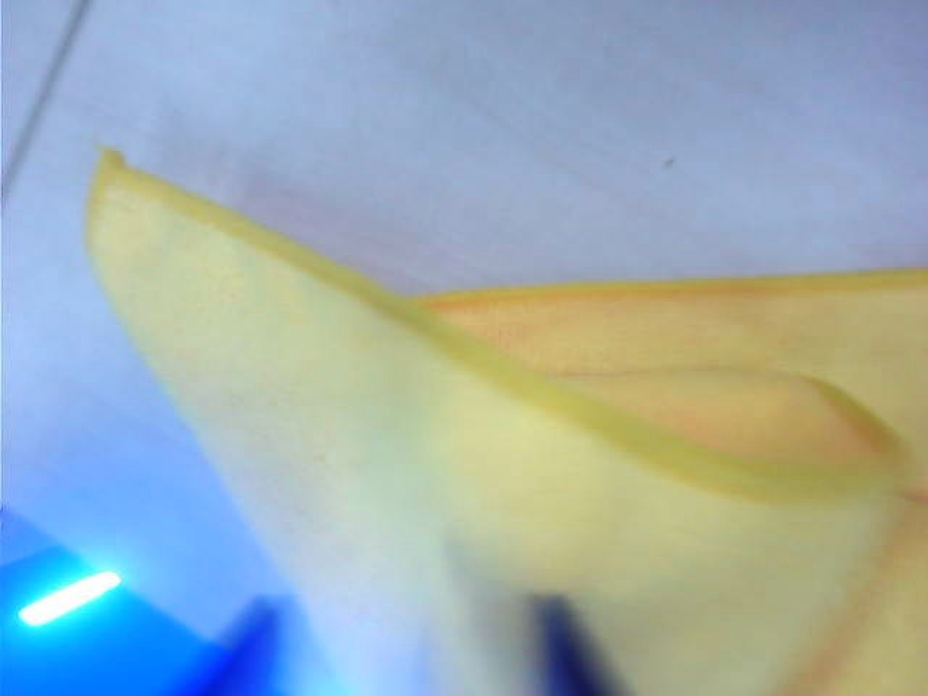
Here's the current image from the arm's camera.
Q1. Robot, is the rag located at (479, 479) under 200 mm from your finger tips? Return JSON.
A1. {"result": true}

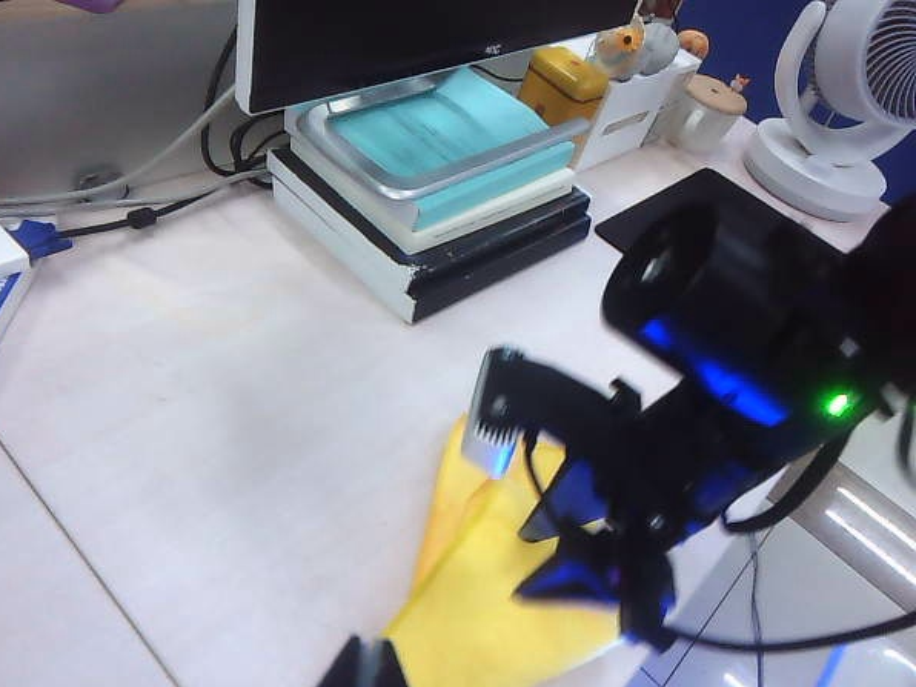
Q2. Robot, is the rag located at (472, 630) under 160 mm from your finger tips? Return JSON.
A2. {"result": false}

